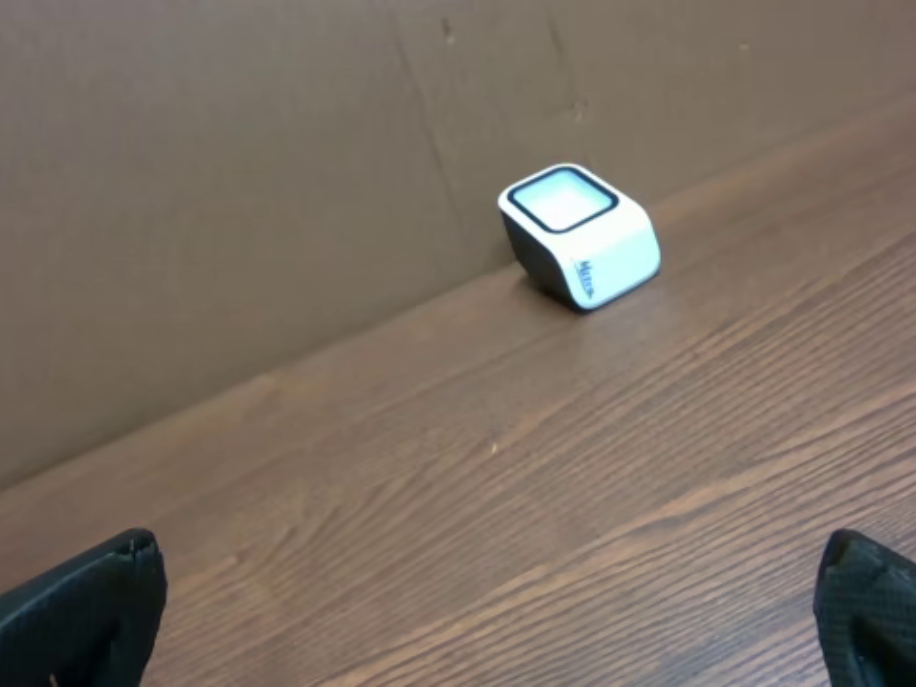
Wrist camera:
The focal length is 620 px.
1. How far should you strafe to line up with the scanner (m)? Roughly is fine.
Right by 0.08 m
2. How far ahead of the fingertips is the scanner, measured along the gripper's pointing direction (m)? Roughly is fine.
0.41 m
